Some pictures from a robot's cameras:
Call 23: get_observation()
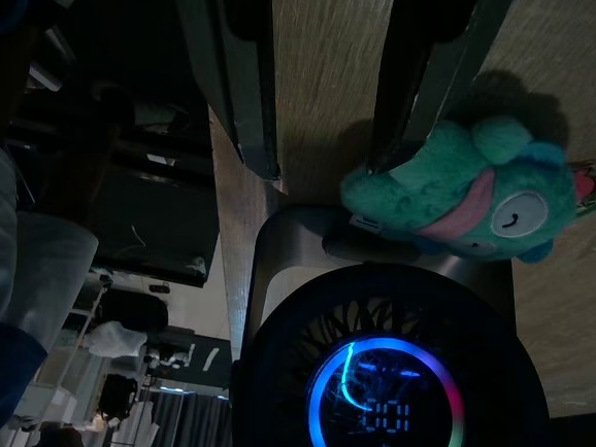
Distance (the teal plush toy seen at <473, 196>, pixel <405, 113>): 116 millimeters
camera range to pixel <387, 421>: 174 millimeters
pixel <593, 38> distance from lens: 157 millimeters
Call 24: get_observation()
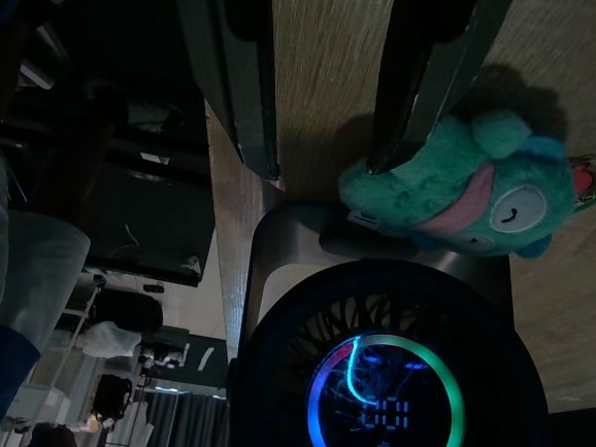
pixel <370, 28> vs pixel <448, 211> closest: pixel <370, 28>
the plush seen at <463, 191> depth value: 182 millimeters
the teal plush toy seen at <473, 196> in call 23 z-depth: 181 millimeters
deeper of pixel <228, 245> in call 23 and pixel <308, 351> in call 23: pixel <228, 245> in call 23
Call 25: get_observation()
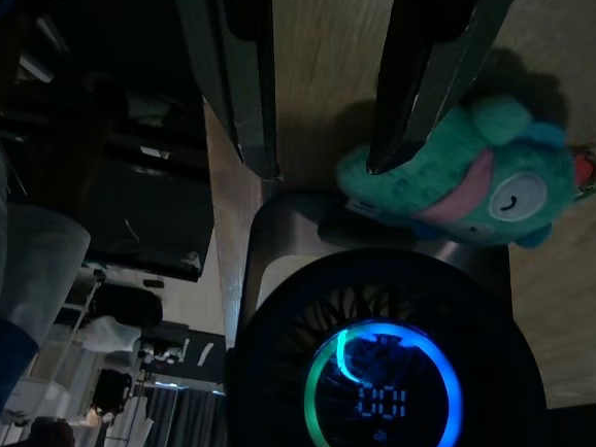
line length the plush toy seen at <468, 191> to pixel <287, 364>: 110 millimeters
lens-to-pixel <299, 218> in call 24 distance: 230 millimeters
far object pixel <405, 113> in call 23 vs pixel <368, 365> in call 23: pixel <368, 365> in call 23
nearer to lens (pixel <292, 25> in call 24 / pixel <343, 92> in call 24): pixel <292, 25> in call 24
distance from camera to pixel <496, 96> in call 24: 183 millimeters
